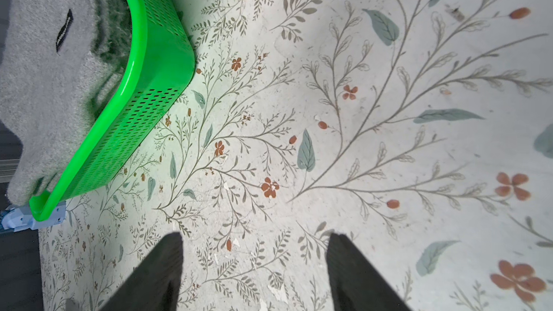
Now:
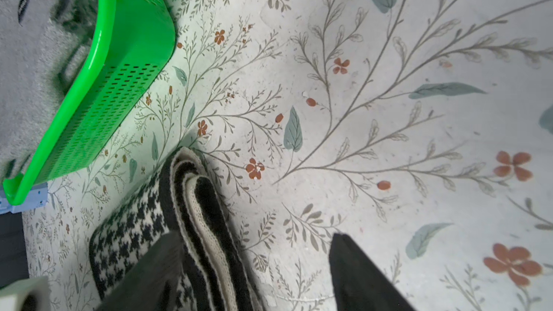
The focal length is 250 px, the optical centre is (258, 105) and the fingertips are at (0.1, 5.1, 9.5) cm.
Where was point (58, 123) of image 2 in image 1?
[89, 143]
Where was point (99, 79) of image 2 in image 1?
[128, 103]
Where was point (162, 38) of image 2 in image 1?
[183, 65]
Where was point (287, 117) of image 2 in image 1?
[300, 139]
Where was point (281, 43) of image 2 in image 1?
[294, 71]
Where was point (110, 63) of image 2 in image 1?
[138, 89]
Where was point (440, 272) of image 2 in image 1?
[450, 289]
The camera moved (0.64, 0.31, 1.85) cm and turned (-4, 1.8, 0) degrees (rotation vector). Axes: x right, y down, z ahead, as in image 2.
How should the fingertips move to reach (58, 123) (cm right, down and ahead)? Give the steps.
Match in image 1: (89, 143)
Lens distortion: small
Corrected for the turn = (89, 143) rotated by (4, -1.8, 0) degrees = (79, 126)
Disparity in x = 79 - 58 = 21 px
Pixels from centre = 79 - 258 = -179 px
Depth = (focal length · move right - pixels from centre · move ahead) / disparity = (250 · 0.64 - (-179) · 1.85) / 21 = (160 - (-331.15)) / 21 = 491.15 / 21 = 23.4 cm
Right of the camera = (x - centre x) · depth / focal length = (58 - 258) · 23.4 / 250 = -18.7 cm
Down from the camera = (y - centre y) · depth / focal length = (123 - 105) · 23.4 / 250 = 1.7 cm
Offset = (right, down, depth) - fingertips = (-18.7, 1.7, 23.4) - (0.1, 5.1, 9.5) = (-18.8, -3.4, 13.9) cm
Is that point where the fingertips would close? no
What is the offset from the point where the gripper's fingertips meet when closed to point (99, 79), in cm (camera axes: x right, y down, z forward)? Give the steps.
Match in image 1: (128, 103)
Lens distortion: small
Corrected for the turn = (128, 103) rotated by (4, -1.8, 0) degrees = (117, 85)
Disparity in x = 117 - 99 = 18 px
Pixels from centre = 117 - 258 = -141 px
Depth = (focal length · move right - pixels from centre · move ahead) / disparity = (250 · 0.64 - (-141) · 1.85) / 18 = (160 - (-260.85)) / 18 = 420.85 / 18 = 23.4 cm
Right of the camera ≈ -14.9 cm
Down from the camera ≈ -2.2 cm
Offset = (right, down, depth) - fingertips = (-14.9, -2.2, 23.4) - (0.1, 5.1, 9.5) = (-15.0, -7.3, 13.9) cm
Is that point where the fingertips would close? no
